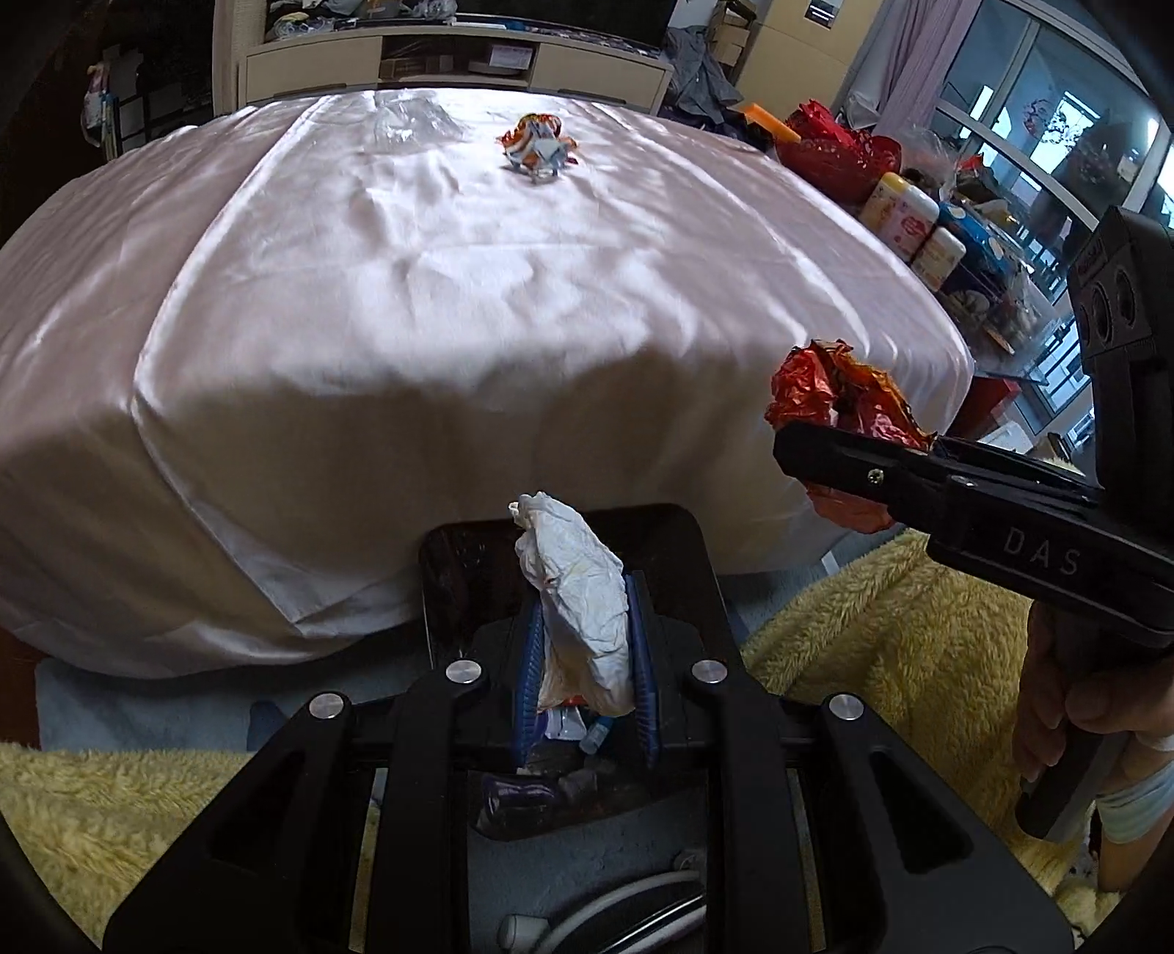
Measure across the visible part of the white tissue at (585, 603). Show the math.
Actual size: about 1.8 cm
Edge pixels: (543, 610), (626, 597)
Size in the image = sqrt((626 - 543)^2 + (610 - 597)^2) = 84 px
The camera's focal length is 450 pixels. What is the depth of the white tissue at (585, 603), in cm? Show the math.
Depth = focal length * actual size / size in the image = 450 * 1.8 / 84 = 9.6 cm
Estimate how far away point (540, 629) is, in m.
0.092
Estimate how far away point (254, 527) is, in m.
0.168
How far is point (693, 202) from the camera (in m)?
0.283
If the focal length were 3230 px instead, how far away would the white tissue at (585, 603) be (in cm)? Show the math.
Depth = focal length * actual size / size in the image = 3230 * 1.8 / 84 = 69.2 cm
